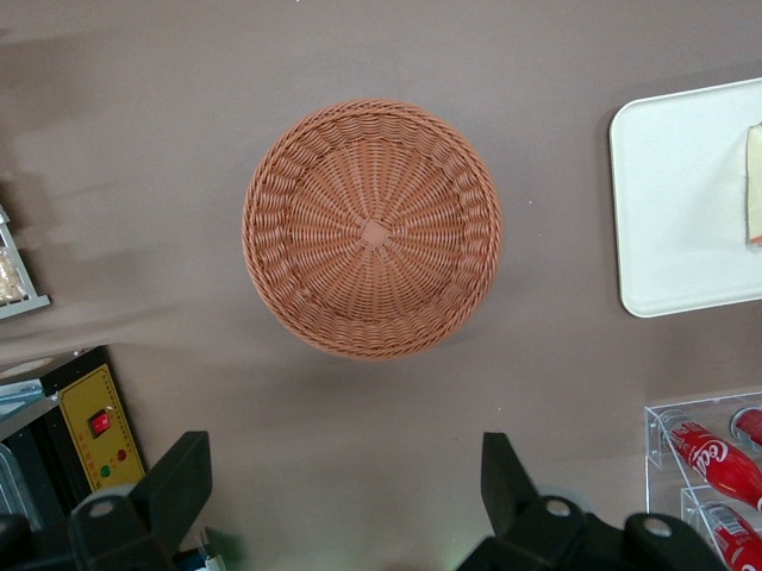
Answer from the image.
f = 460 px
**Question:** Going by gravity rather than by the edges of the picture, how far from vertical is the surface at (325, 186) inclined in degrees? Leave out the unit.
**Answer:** 88

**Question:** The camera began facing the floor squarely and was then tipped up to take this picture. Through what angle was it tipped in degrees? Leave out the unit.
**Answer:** 11

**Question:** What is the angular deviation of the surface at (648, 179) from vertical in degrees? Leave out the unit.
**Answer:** 89

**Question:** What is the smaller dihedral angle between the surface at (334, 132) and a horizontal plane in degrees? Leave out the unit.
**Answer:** 60

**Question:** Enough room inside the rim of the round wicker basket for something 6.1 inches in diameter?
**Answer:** Yes

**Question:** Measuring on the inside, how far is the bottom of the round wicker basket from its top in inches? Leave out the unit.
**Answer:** 1.8

